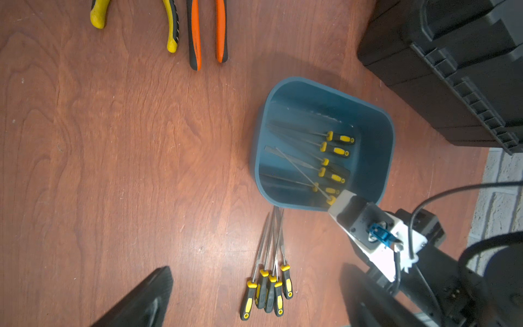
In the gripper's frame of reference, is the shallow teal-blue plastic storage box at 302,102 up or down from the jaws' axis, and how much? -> Up 3.8 centimetres
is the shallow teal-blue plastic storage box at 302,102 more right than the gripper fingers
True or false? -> True
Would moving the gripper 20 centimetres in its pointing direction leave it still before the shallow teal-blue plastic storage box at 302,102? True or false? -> True
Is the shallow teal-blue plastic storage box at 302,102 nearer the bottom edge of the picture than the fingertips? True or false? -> False
